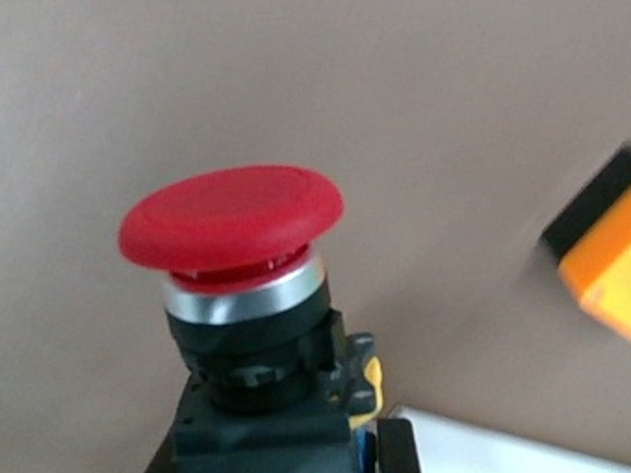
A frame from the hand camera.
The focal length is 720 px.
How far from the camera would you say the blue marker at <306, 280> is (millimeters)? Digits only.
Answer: no blue marker in this image
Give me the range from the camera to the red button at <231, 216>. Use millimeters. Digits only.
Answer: 123
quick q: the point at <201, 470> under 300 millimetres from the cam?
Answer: yes
